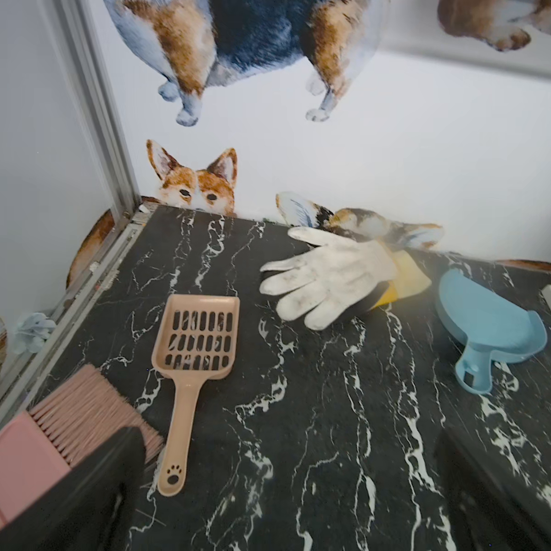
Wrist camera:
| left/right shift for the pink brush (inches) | left by 9 |
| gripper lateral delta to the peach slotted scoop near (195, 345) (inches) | left by 5 |
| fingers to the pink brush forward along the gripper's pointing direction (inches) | 5 |
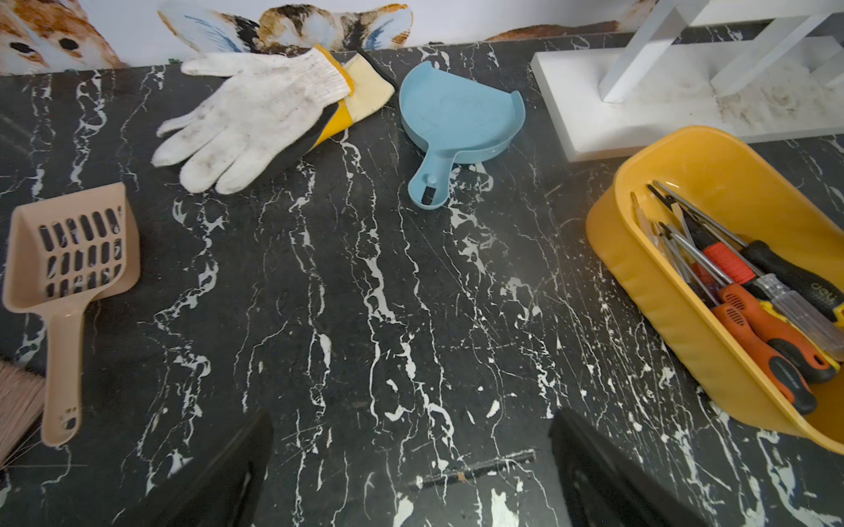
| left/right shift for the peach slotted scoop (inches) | left by 12 |
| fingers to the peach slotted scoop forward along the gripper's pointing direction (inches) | 7 |
